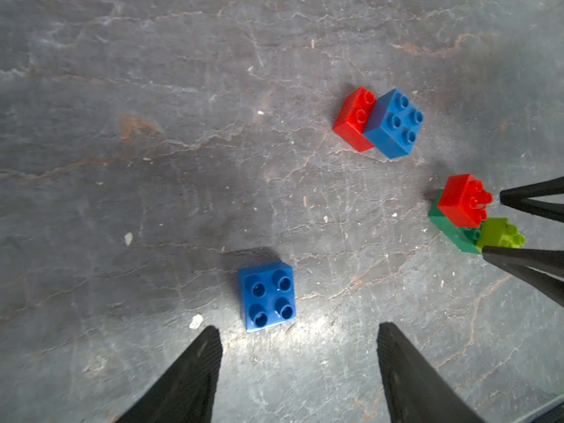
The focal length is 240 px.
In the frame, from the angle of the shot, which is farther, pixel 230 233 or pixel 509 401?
pixel 509 401

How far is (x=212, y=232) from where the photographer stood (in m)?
0.152

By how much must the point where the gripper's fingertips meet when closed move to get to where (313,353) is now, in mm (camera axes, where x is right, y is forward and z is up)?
(18, 79, -49)

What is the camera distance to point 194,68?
149 mm

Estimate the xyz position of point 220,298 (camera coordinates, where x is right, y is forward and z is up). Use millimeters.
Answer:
(-38, 153, -51)

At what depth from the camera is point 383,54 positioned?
8.00 inches

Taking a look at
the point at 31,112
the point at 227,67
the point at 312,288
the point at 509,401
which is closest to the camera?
the point at 31,112

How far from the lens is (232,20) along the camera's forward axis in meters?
0.157

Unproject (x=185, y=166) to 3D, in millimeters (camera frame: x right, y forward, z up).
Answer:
(-58, 147, 25)

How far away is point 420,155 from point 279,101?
5.74 inches

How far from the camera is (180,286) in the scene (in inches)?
5.72

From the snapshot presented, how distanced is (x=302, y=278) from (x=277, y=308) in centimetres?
3.6

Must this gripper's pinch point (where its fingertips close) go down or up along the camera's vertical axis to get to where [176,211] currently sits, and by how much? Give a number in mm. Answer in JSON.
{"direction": "up", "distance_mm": 48}

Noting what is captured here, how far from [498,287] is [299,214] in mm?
267

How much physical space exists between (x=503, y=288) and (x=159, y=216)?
363 millimetres

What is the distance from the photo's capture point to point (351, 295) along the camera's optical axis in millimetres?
188

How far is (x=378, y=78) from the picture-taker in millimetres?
201

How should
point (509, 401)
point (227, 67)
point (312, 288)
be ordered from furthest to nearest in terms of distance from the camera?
point (509, 401) > point (312, 288) > point (227, 67)

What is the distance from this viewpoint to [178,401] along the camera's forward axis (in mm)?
67

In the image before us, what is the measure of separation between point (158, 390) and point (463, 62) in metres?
0.354

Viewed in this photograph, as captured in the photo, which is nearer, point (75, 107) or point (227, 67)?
point (75, 107)

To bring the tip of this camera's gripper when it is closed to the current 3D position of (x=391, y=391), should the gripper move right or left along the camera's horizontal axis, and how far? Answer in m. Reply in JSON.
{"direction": "right", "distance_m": 0.032}

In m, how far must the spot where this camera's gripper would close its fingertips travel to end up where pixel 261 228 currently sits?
0.079

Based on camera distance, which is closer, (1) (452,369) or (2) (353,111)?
(2) (353,111)

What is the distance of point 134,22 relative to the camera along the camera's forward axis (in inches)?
5.43

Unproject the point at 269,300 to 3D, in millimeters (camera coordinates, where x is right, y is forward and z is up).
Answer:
(-7, 143, -50)

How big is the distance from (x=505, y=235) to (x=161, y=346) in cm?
28.1
